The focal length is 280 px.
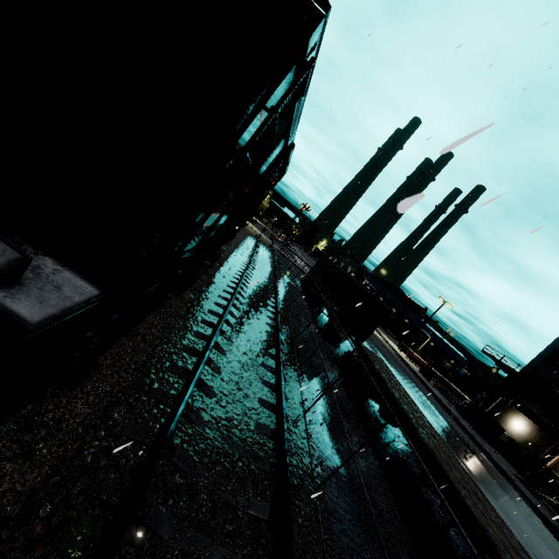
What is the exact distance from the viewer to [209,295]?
9.12 metres

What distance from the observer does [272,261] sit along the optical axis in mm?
24953

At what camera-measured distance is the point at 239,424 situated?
16.8ft

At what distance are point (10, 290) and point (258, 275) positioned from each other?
47.2ft

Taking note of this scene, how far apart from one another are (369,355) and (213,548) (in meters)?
11.6

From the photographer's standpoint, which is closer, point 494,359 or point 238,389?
point 238,389

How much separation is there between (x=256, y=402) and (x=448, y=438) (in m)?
18.0

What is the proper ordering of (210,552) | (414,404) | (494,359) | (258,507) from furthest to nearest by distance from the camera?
(494,359), (414,404), (258,507), (210,552)

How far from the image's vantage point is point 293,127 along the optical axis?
5.24 meters

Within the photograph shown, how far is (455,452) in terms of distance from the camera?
1598cm

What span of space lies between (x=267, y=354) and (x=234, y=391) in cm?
263

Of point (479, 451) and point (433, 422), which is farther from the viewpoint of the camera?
point (479, 451)

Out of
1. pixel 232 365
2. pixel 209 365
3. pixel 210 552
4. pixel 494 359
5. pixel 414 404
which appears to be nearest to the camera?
pixel 210 552

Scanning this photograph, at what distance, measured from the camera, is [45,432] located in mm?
3018

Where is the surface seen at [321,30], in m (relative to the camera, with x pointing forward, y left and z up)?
(2.65, -0.40, 2.37)

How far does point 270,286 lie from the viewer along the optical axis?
16312 millimetres

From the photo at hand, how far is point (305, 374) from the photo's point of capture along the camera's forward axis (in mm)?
9555

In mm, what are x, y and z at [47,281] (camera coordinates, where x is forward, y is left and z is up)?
(2525, 2095, -20)

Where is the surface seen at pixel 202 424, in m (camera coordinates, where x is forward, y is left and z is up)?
(4.50, 1.24, -2.34)

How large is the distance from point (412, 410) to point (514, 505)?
12.6 metres

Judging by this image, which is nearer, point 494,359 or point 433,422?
point 433,422

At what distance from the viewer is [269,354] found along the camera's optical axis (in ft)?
27.7

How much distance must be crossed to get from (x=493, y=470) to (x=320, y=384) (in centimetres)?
1900
